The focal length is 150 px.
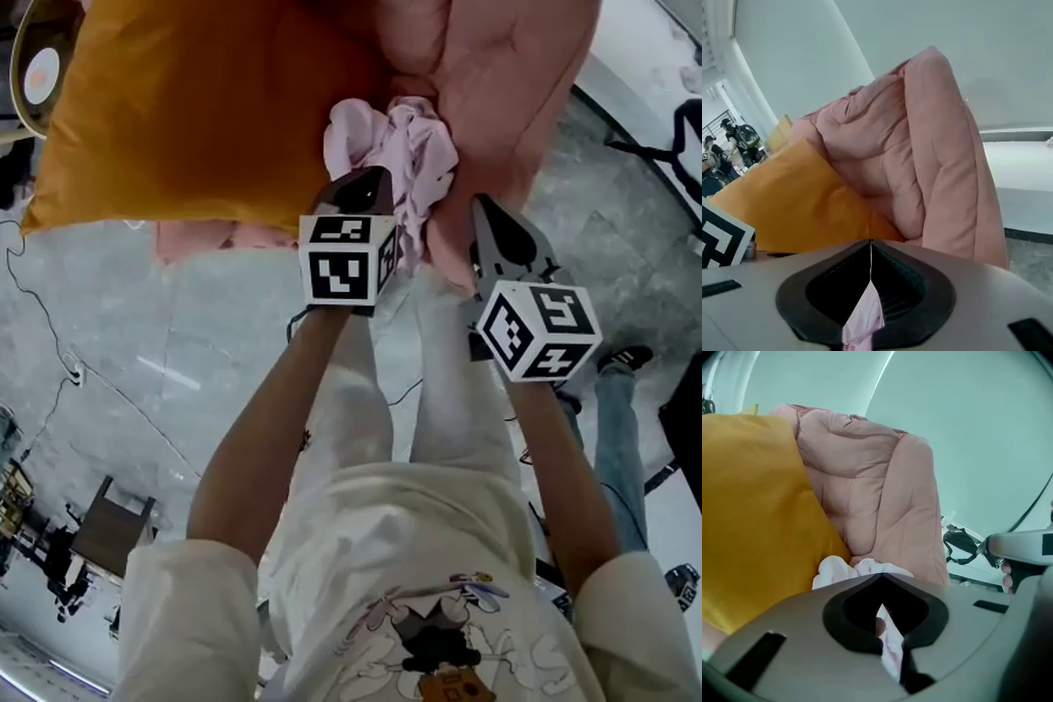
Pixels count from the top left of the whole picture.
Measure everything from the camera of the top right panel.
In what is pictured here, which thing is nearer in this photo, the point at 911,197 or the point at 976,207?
the point at 976,207

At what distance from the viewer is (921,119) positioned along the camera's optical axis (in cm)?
31.4

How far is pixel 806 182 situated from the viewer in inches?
15.11

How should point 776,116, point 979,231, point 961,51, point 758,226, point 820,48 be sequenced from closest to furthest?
point 979,231
point 758,226
point 961,51
point 820,48
point 776,116

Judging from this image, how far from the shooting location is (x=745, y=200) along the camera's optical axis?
29.3 cm

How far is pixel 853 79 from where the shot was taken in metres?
0.679

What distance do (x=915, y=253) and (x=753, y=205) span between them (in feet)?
1.291

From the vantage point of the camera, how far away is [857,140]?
474 mm

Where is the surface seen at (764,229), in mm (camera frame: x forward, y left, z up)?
(288, 270, -132)

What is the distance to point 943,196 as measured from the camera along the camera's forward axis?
0.243 metres

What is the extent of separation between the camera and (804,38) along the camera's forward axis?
0.613m

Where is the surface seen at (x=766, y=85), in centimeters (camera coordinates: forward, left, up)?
(121.7, 125.5, 99.8)

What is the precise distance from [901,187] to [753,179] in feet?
1.406

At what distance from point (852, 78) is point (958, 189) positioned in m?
0.756

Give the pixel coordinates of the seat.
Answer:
[925, 142]

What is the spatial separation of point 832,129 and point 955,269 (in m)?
0.529

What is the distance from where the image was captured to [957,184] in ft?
0.735

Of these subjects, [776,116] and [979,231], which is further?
[776,116]
